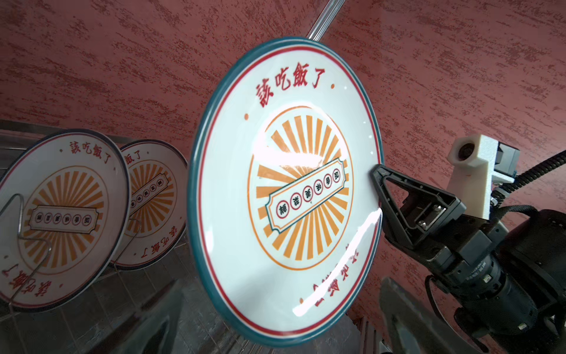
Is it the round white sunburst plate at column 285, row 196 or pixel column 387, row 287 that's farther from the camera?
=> The round white sunburst plate at column 285, row 196.
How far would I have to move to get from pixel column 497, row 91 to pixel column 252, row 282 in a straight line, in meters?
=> About 0.769 m.
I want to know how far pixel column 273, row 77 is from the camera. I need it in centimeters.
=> About 12.5 cm.
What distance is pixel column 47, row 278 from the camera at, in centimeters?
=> About 20.8 cm.
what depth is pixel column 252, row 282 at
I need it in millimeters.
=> About 120 mm.
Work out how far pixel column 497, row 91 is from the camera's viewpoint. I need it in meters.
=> About 0.527 m.
